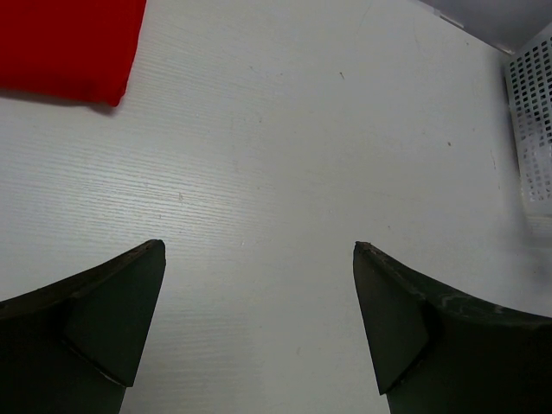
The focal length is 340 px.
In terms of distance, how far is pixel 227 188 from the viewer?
0.332 meters

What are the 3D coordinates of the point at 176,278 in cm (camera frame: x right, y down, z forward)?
(-8.8, 6.3, 29.5)

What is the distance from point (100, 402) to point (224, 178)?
25.3cm

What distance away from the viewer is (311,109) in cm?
39.8

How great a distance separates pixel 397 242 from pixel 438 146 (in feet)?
0.565

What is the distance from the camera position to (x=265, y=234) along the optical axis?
34.3cm

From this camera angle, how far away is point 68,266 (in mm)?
259

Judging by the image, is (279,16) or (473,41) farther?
(473,41)

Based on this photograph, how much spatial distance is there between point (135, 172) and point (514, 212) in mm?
581

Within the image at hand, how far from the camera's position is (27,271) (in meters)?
0.246

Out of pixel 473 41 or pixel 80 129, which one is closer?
pixel 80 129

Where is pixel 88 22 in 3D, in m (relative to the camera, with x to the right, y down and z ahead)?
(-0.153, -0.151, 0.272)

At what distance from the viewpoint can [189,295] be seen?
29.8cm

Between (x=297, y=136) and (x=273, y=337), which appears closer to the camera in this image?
(x=273, y=337)

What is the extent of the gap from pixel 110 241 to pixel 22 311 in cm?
22.1

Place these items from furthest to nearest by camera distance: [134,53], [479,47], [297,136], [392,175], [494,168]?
1. [479,47]
2. [494,168]
3. [392,175]
4. [297,136]
5. [134,53]

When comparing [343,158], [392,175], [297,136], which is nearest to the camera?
[297,136]

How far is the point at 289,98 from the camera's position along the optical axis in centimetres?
38.6

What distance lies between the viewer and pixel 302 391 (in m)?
0.333

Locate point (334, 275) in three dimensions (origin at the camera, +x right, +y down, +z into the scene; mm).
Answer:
(64, 75, 374)

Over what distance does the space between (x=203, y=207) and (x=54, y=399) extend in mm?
246

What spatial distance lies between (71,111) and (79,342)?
257 millimetres

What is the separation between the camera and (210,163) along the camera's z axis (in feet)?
1.079
